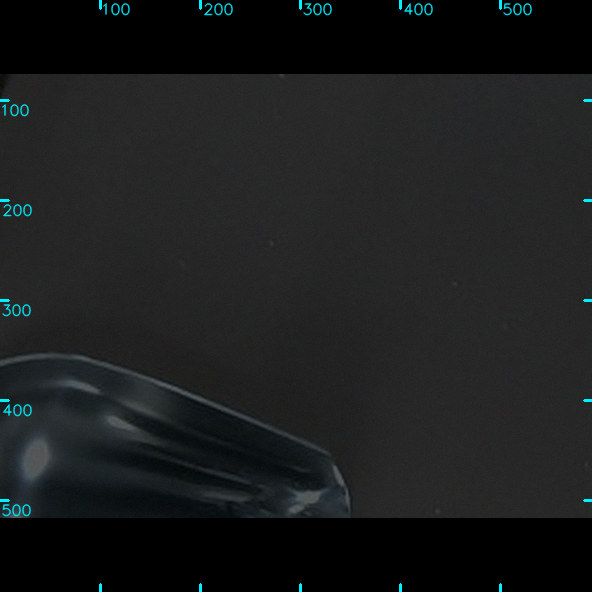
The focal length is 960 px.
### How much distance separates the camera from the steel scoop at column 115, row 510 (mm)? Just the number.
338

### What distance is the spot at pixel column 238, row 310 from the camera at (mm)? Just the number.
361

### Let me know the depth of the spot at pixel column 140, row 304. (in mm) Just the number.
365

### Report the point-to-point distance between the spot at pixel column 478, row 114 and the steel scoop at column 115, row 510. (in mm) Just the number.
196

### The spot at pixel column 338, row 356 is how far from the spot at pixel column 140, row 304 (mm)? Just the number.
76

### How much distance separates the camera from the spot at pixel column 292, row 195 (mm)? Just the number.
366

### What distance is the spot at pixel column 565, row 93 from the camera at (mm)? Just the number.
362

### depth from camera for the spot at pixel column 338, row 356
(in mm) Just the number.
355

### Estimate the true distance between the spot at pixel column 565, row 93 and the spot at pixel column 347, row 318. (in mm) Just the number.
119

